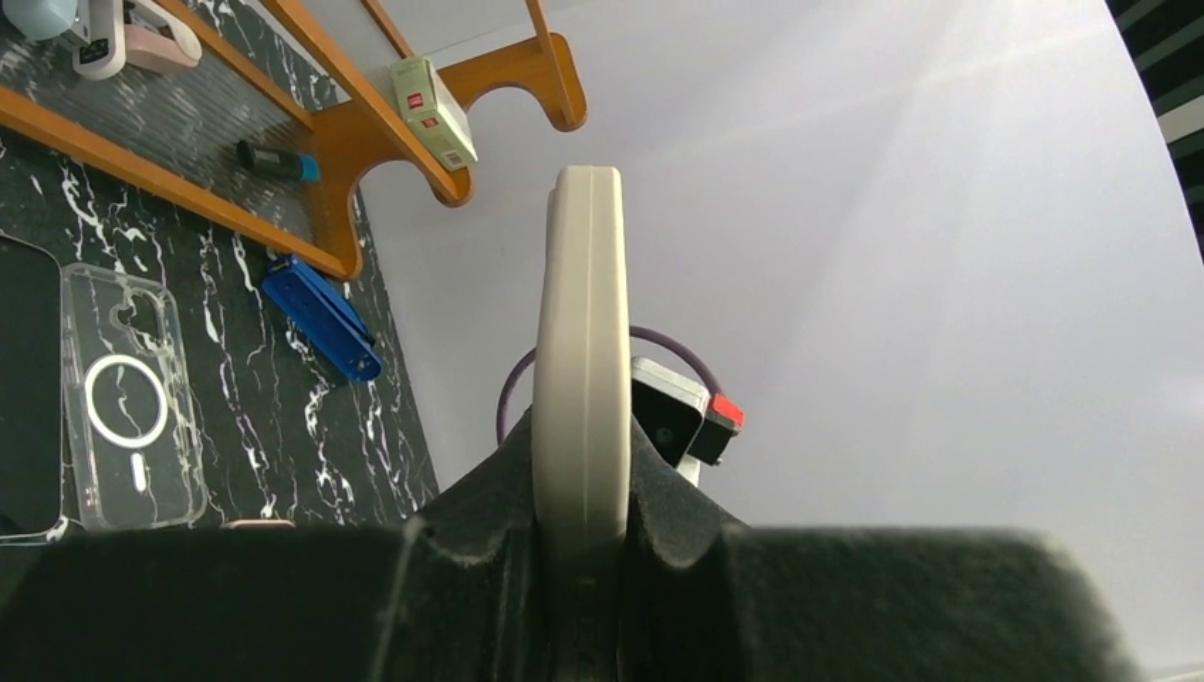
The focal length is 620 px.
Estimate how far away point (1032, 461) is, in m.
0.739
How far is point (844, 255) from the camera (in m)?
0.776
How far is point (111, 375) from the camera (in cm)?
34.5
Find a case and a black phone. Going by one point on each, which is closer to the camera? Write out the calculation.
Case: pixel (127, 398), depth ≈ 35.2 cm
Black phone: pixel (31, 301), depth ≈ 30.3 cm
Comparison: 30.3 < 35.2
Closer: black phone
